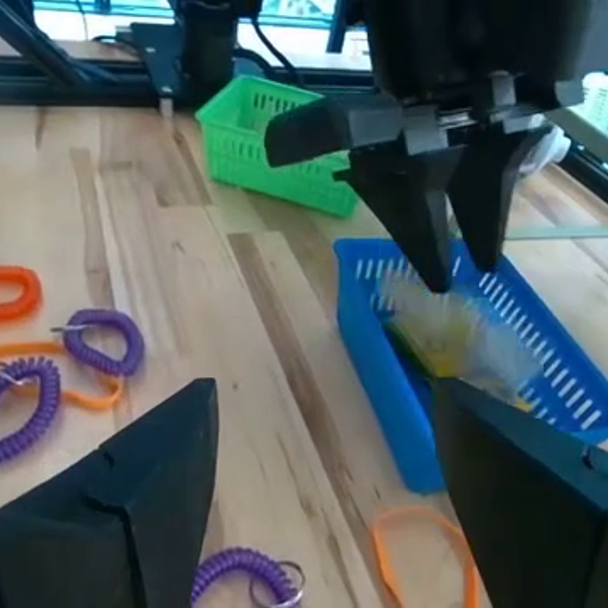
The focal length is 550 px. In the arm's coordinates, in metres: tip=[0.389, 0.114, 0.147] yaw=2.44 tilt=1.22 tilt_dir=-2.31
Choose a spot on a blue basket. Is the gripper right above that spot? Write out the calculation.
Blue basket: pixel (574, 402)
Where the gripper would land: below the picture
Gap right in the picture ≈ 0.158 m
Gap up in the picture ≈ 0.115 m
Picture right, in the arm's axes = (cos(yaw), sin(yaw)) = (cos(2.44), sin(2.44)) = (-0.764, 0.645)
Picture up, in the arm's axes = (-sin(yaw), cos(yaw)) = (-0.645, -0.764)
Move = gap right × picture right + gap up × picture up = 0.158 × (-0.764, 0.645) + 0.115 × (-0.645, -0.764) = (-0.195, 0.014) m
Target = tip + move = (0.389, 0.114) + (-0.195, 0.014) = (0.194, 0.128) m
Length of the move = √((-0.195)² + 0.014²) = 0.196 m
Lined up (within 0.02 m)? 0.196 ≥ 0.02, so no
